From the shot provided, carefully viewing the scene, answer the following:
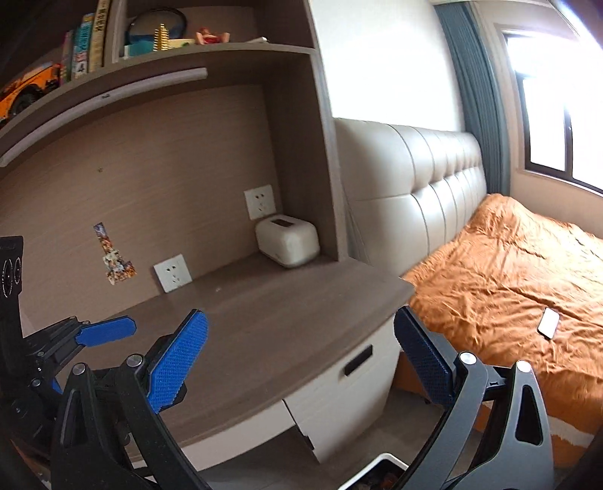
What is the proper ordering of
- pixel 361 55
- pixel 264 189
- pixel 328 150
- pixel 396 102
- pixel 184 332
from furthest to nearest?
1. pixel 396 102
2. pixel 361 55
3. pixel 264 189
4. pixel 328 150
5. pixel 184 332

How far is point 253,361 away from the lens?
1.059 ft

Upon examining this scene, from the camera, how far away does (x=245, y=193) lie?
0.611 meters

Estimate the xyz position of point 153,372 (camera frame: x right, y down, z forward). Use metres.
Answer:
(-0.052, 0.044, 0.061)

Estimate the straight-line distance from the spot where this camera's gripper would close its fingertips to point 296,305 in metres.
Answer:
0.318

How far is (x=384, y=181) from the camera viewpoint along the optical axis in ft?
2.242

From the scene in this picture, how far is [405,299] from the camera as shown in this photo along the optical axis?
398mm

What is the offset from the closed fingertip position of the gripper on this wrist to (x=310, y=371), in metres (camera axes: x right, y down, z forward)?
(0.013, 0.138, 0.167)

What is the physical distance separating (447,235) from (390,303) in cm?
78.1

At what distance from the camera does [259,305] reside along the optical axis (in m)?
0.455

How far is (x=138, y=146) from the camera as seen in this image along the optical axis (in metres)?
0.409

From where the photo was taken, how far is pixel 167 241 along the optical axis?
20.42 inches

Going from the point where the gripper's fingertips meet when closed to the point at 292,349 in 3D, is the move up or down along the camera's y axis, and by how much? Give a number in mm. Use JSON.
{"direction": "down", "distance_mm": 123}

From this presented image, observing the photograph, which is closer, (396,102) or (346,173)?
(346,173)

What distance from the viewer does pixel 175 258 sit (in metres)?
0.537

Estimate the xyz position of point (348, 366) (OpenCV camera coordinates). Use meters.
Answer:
(0.088, 0.218, 0.379)

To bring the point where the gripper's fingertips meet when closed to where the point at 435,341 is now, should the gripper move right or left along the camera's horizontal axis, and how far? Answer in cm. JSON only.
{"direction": "right", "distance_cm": 5.3}

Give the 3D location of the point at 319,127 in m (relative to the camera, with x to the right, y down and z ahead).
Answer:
(0.040, -0.251, 0.438)

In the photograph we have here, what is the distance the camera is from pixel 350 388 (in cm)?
42.4

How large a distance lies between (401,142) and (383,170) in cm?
17.9

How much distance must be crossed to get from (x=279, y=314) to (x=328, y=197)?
0.270 metres

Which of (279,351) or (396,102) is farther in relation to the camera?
(396,102)

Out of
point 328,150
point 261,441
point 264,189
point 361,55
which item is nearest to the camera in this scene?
point 261,441

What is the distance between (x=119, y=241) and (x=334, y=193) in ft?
1.742

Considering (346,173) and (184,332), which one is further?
(346,173)

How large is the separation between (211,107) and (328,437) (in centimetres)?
93.9

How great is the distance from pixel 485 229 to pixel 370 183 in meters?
0.969
